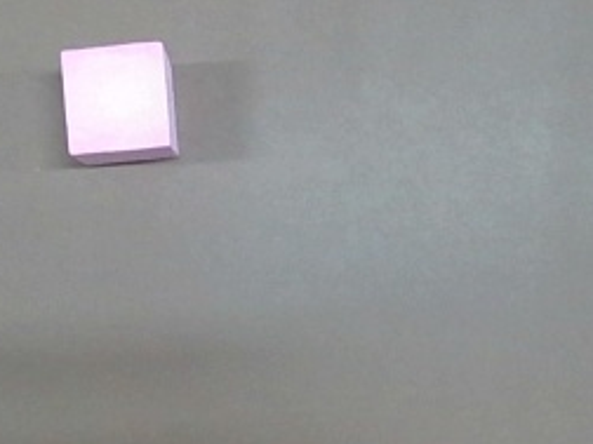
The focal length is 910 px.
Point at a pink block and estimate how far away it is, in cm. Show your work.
Position in the image: (116, 85)
Edges: (114, 45), (124, 159)
Size in pixels = √((124 - 114)² + (159 - 45)²) = 114 px
Real size ≈ 6.7 cm
Depth = focal length · real size / size in pixels = 910 · 6.7 / 114 = 53.5 cm
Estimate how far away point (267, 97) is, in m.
0.589
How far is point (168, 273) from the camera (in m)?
0.596
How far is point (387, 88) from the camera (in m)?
0.589
